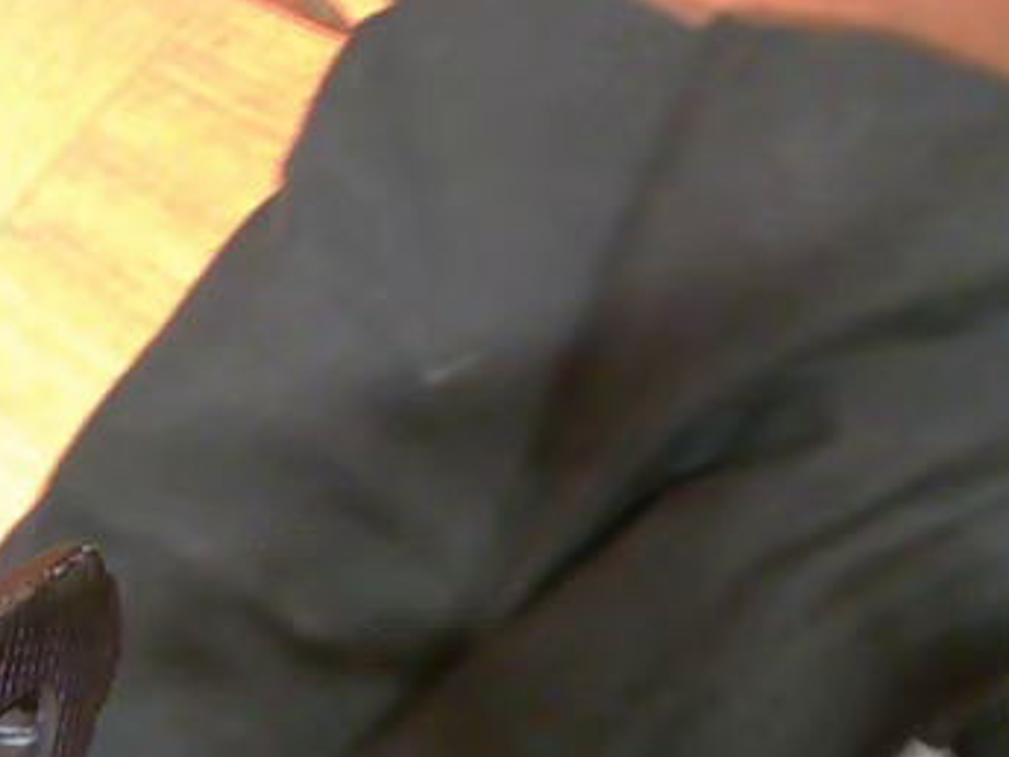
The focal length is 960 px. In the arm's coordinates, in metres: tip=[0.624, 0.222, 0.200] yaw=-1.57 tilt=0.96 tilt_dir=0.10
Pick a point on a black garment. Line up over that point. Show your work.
Black garment: at (723, 382)
Where the gripper would land: (613, 652)
Error right in the picture ≈ 0.018 m
Error up in the picture ≈ 0.038 m
Picture right, in the arm's axes = (cos(yaw), sin(yaw)) = (cos(-1.57), sin(-1.57)) = (0.001, -1.000)
Picture up, in the arm's axes = (-sin(yaw), cos(yaw)) = (1.000, 0.001)
Move = error right × picture right + error up × picture up = 0.018 × (0.001, -1.000) + 0.038 × (1.000, 0.001) = (0.038, -0.018) m
Goal = tip + move = (0.624, 0.222) + (0.038, -0.018) = (0.662, 0.204) m
Length of the move = √(0.038² + (-0.018)²) = 0.042 m
Lined up before moving (within 0.02 m)? 0.042 ≥ 0.02, so no
